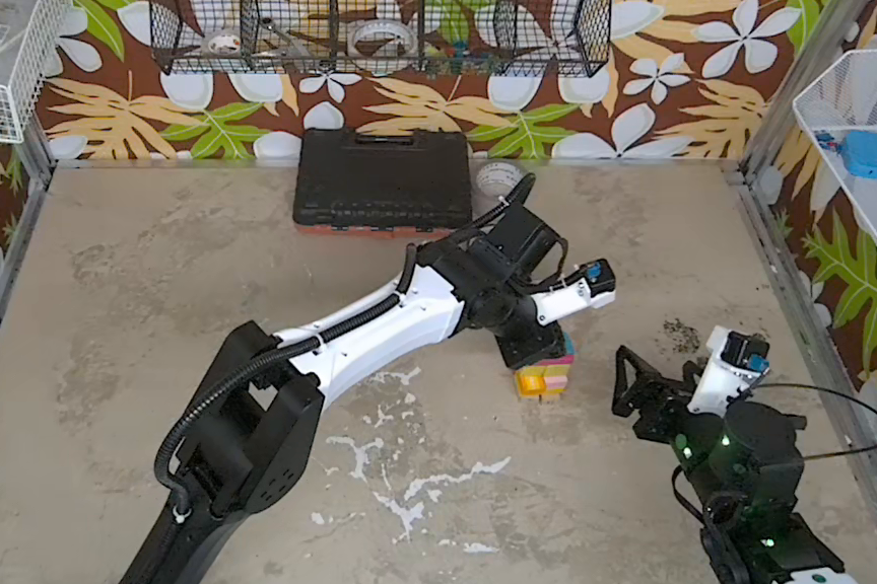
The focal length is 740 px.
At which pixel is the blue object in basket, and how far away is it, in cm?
(873, 155), 87.4 cm
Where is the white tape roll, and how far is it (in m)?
(378, 38), 1.008 m
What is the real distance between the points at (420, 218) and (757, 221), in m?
0.560
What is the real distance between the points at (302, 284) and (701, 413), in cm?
55.7
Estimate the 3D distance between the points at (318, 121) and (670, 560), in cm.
78.5
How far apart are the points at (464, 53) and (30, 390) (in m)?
0.723
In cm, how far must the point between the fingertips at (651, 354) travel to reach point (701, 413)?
11.0
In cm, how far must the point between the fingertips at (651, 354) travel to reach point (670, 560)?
23.4
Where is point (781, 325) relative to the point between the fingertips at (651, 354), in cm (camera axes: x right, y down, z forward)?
26.0, -0.9, 19.9
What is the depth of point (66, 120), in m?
1.212
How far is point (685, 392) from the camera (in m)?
0.742
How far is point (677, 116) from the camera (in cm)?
119.2
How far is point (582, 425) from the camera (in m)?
0.945
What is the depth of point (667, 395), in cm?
74.1
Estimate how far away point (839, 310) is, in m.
1.057
